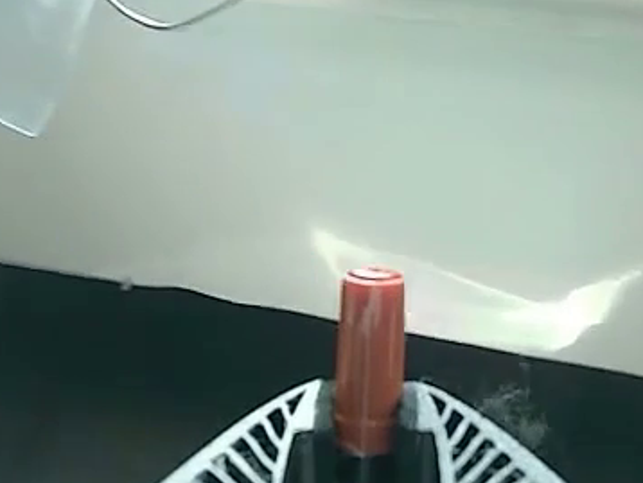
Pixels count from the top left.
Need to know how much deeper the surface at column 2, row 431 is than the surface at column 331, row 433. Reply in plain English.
Something like 417 millimeters.

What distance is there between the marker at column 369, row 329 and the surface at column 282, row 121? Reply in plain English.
The distance is about 335 millimeters.

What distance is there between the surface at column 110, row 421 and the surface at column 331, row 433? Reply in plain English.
Roughly 441 millimeters in a straight line.

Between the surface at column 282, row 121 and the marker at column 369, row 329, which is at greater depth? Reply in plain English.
The surface at column 282, row 121 is the farther one.

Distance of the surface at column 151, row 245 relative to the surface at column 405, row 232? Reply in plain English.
Looks like 176 millimeters.

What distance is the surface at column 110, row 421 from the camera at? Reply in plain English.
Depth: 538 millimeters.

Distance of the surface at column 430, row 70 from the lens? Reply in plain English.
Around 404 millimeters.

